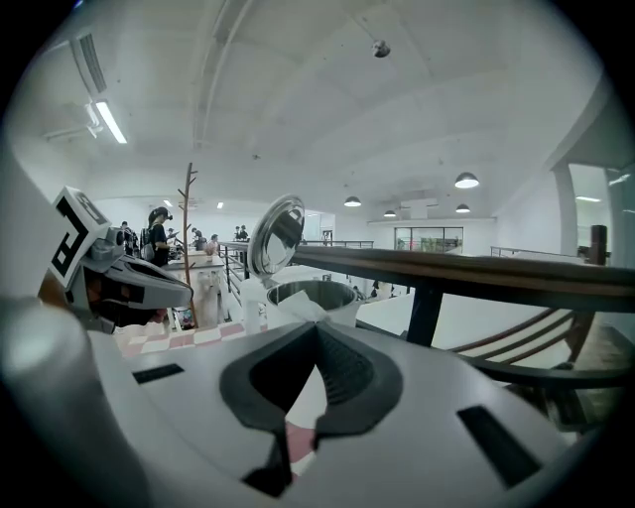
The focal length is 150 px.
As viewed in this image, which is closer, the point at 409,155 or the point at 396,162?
the point at 409,155

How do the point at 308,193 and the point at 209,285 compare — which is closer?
the point at 209,285

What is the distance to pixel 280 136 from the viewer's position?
3.024 m

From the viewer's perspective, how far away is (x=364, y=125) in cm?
261.0

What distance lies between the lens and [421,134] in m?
2.427

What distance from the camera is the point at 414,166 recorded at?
352.8 cm

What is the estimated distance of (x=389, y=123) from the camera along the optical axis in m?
2.409

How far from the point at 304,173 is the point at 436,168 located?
155.12 inches

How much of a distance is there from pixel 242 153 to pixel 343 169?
2986 millimetres

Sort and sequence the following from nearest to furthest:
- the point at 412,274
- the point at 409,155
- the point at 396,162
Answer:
the point at 412,274 → the point at 409,155 → the point at 396,162

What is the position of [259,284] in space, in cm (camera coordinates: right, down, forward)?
(-9.6, 5.4, 23.0)

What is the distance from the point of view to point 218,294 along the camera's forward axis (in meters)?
2.561

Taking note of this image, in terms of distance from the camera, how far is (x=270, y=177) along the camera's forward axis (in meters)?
4.083

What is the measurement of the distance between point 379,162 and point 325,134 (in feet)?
5.727

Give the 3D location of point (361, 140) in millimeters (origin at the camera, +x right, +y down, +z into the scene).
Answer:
(1033, -2678, 3074)

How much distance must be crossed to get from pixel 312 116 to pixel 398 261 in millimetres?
3553

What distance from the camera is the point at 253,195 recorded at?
162.94 inches

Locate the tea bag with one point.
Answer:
(297, 304)
